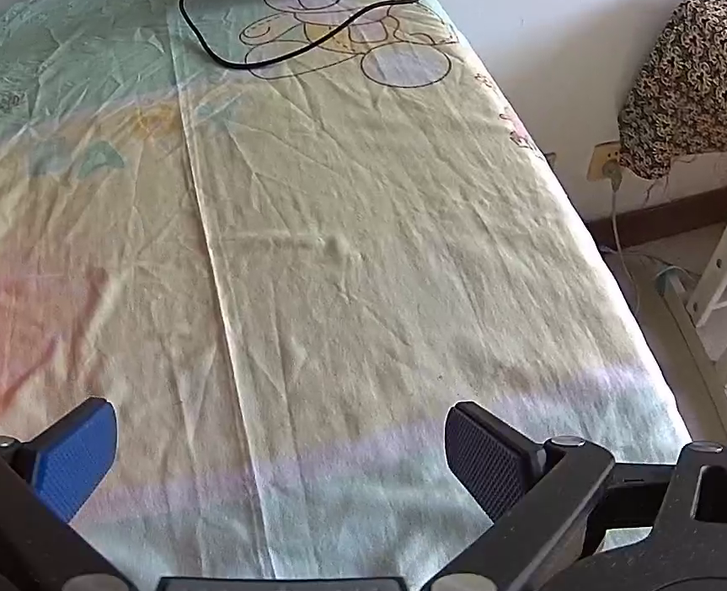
Looking through the camera, the surface at 629,141 is about 100 cm away.
Comparing the surface at 606,436 with the surface at 546,37, the object at greater depth is the surface at 546,37.
The picture puts the surface at 451,265 at a depth of 33 cm.
The surface at 611,180 appears at a camera distance of 111 cm.
The surface at 256,363 is at a depth of 30 cm.
Along the camera's viewing axis, the surface at 259,49 is 47 cm out.
